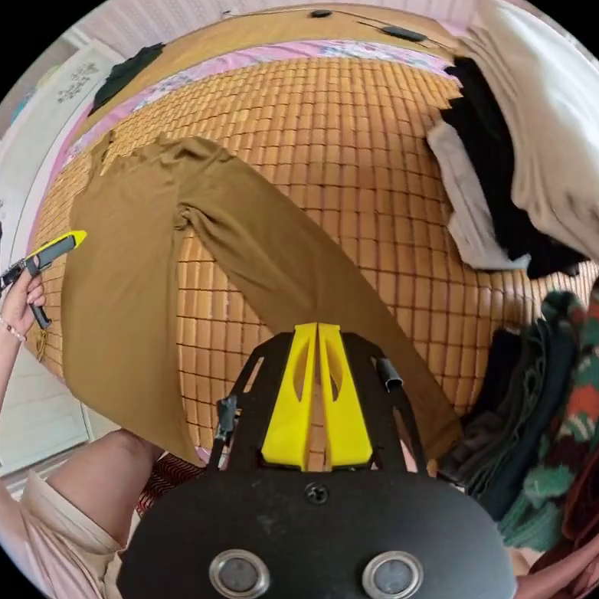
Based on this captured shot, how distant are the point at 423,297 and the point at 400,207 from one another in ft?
0.385

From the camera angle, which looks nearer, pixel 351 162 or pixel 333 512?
pixel 333 512

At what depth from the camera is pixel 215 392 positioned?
0.251 meters

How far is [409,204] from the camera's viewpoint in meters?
0.240

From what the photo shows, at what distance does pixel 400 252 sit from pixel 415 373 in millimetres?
143

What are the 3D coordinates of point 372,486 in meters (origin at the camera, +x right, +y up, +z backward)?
(0.017, -0.045, -0.038)

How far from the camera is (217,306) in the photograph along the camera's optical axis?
261 mm

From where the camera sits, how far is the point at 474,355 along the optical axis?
0.659ft

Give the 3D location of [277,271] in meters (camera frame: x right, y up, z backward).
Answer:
(-0.026, 0.033, -0.251)

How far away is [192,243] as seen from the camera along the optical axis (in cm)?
27.9

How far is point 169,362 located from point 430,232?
39.0 cm

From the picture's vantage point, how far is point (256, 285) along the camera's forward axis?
9.97 inches

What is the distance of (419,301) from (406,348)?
5.6cm

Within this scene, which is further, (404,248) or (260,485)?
(404,248)

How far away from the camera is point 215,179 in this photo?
28.6 centimetres

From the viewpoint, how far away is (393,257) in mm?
233

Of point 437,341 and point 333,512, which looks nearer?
point 333,512

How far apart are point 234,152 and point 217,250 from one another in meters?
0.168

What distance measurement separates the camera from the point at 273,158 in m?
0.276

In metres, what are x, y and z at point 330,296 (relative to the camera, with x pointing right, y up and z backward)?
(0.035, 0.003, -0.239)

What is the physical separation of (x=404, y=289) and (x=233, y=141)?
343mm
